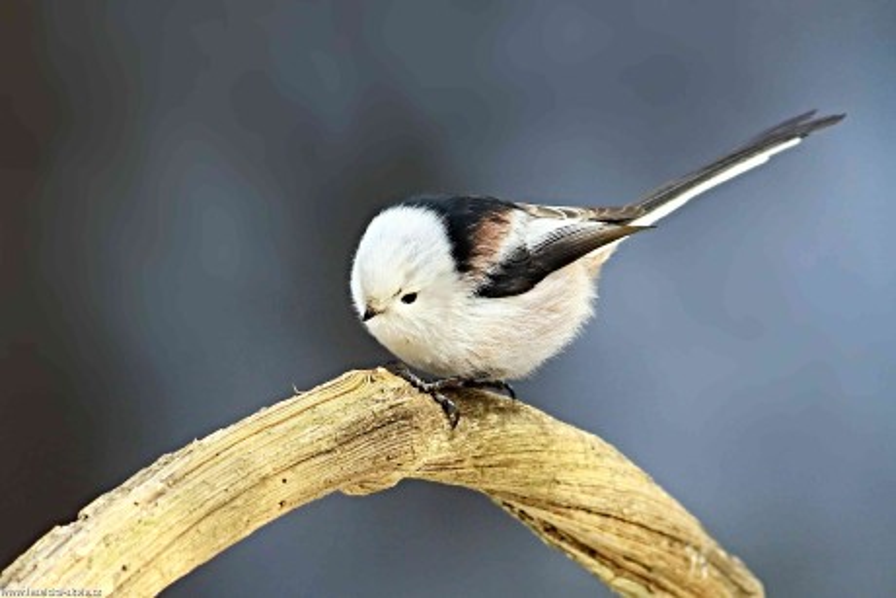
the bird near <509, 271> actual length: 13.0 centimetres
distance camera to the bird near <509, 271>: 50.5 centimetres
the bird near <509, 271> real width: 4.3 centimetres
